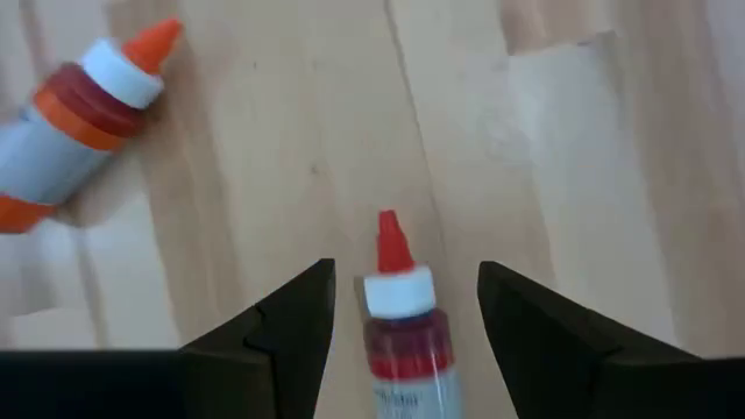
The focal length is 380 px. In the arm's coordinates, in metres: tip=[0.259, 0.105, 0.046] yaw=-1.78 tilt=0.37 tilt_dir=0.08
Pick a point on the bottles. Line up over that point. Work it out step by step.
Bottles: at (401, 320)
Spot straight below the gripper: (410, 256)
Offset right in the picture ≈ -0.004 m
Offset up in the picture ≈ -0.022 m
Picture right, in the arm's axes = (cos(yaw), sin(yaw)) = (cos(-1.78), sin(-1.78)) = (-0.208, -0.978)
Picture up, in the arm's axes = (-sin(yaw), cos(yaw)) = (0.978, -0.208)
Move = offset right × picture right + offset up × picture up = -0.004 × (-0.208, -0.978) + (-0.022) × (0.978, -0.208) = (-0.021, 0.008) m
New position = tip + move = (0.259, 0.105) + (-0.021, 0.008) = (0.238, 0.113) m
Length of the move = √((-0.021)² + 0.008²) = 0.022 m
Lined up already (within 0.02 m)? 0.022 ≥ 0.02, so no
